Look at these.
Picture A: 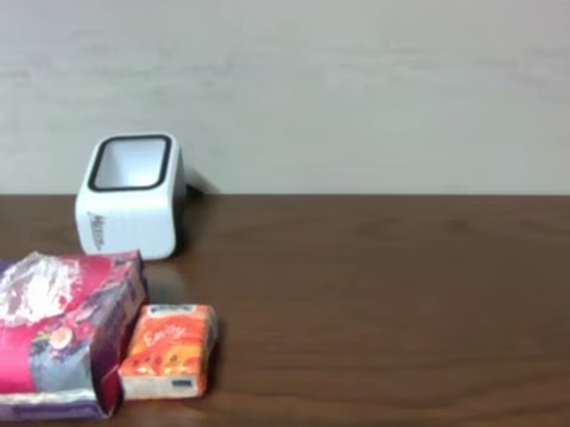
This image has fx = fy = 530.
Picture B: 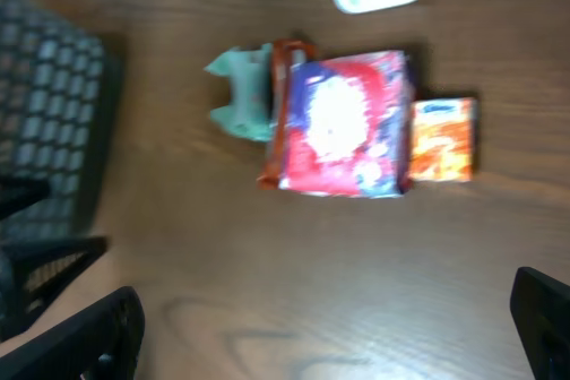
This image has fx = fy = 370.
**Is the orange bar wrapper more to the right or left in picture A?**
left

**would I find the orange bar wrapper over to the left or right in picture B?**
right

